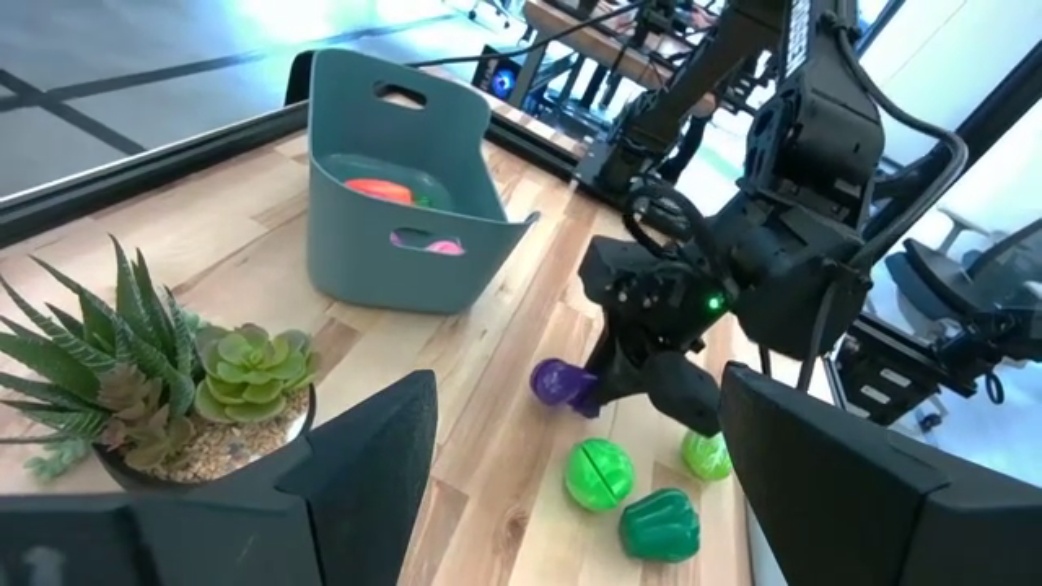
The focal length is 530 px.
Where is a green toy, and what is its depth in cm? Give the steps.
Location: (598, 472)
Edges: (573, 449), (622, 498)
Size in pixels = sqrt((622 - 573)^2 + (498 - 449)^2) = 69 px
Actual size ≈ 4.8 cm
Distance from the camera = focal length * actual size / size in pixels = 530 * 4.8 / 69 = 36.9 cm
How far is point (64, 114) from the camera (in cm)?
176.4
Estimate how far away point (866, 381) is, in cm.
85.0
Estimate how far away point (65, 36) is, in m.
2.105
